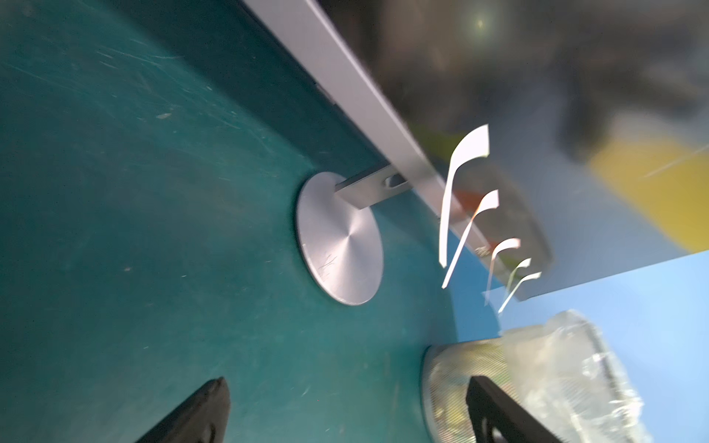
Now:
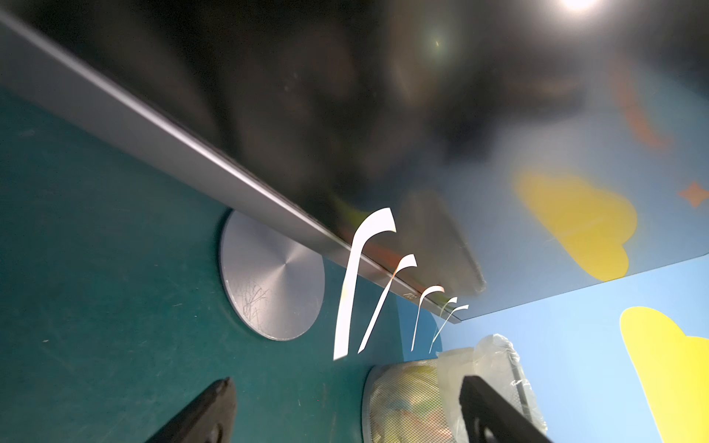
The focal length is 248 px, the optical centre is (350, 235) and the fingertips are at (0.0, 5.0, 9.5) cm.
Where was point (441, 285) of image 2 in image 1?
[518, 239]
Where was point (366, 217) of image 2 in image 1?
[462, 139]
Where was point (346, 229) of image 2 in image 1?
[439, 153]
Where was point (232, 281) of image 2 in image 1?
[308, 245]
